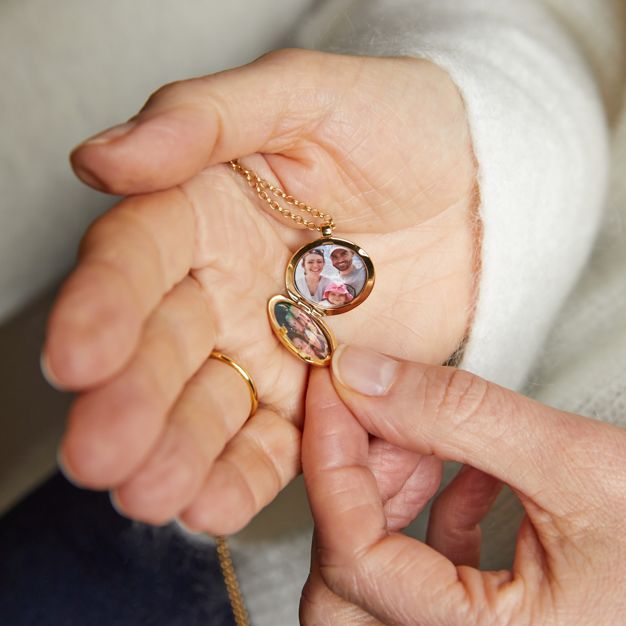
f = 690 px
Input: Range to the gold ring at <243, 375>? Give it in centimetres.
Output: 16.8 centimetres
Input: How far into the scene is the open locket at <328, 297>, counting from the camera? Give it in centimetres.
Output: 18.9 centimetres
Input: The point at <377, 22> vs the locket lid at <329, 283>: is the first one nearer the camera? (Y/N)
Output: N
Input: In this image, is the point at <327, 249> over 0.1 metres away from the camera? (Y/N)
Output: Y
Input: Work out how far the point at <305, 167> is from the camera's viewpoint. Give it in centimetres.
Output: 18.9 centimetres
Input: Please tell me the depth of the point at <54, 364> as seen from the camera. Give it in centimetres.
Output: 12.4 centimetres
